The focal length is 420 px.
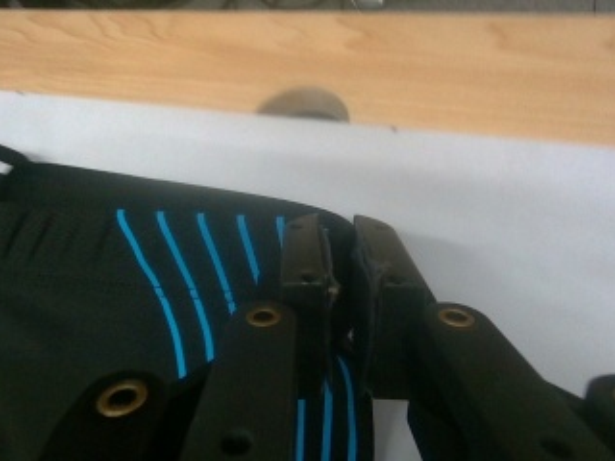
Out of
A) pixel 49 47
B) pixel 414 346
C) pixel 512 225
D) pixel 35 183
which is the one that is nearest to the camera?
pixel 414 346

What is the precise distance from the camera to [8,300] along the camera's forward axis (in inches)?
5.48

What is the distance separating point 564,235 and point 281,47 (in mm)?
173

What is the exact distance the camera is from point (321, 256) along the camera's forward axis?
87mm

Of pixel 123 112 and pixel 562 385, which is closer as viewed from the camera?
pixel 562 385

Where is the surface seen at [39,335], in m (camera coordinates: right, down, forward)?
(-0.084, 0.033, 0.127)

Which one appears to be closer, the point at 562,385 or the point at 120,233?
the point at 562,385

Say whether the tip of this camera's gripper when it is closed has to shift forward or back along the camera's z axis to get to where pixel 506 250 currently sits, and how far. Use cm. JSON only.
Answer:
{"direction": "forward", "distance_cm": 2.2}

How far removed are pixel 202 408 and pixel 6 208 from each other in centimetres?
15.6

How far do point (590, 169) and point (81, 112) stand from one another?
221mm

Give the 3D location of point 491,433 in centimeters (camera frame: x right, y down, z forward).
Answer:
(2.1, 2.4, 4.9)

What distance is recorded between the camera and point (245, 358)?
6.1cm

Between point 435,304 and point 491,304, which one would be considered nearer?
point 435,304

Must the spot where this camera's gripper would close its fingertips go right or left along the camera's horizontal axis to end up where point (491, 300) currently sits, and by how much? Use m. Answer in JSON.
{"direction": "right", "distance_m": 0.051}

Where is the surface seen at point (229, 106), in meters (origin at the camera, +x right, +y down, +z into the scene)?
(-0.041, -0.065, 0.218)

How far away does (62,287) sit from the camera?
0.14 metres

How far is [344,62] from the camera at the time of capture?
0.22 metres

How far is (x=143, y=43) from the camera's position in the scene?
0.26 m

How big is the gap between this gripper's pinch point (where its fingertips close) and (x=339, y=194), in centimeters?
4.7

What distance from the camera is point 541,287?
0.418ft

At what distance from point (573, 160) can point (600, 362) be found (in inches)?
2.71

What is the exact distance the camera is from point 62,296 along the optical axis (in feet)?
0.44

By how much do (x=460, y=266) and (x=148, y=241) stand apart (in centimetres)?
10.4

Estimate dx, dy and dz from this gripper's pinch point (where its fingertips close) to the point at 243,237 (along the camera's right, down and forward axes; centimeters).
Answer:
(-2.6, -0.4, 2.2)

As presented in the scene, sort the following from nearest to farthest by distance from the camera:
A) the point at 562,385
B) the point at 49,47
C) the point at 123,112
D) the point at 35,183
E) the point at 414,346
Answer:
1. the point at 414,346
2. the point at 562,385
3. the point at 35,183
4. the point at 123,112
5. the point at 49,47

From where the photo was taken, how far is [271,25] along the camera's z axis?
0.24 meters

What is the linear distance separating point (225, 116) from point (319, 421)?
140mm
